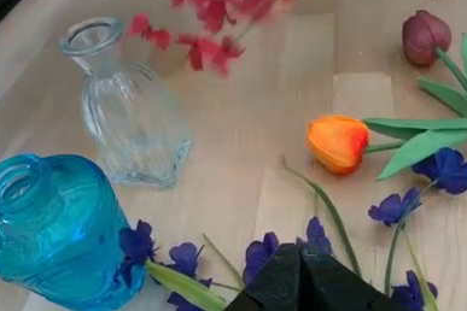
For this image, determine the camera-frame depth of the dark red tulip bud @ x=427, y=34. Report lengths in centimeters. It's about 30.4 centimeters away.
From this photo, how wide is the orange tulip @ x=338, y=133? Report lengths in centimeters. About 3.8 centimeters, judging by the image.
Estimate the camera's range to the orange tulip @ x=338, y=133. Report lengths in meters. Roughly 0.252 meters from the viewpoint.
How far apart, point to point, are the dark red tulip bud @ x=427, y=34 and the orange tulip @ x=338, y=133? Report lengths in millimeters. About 130 millimeters.
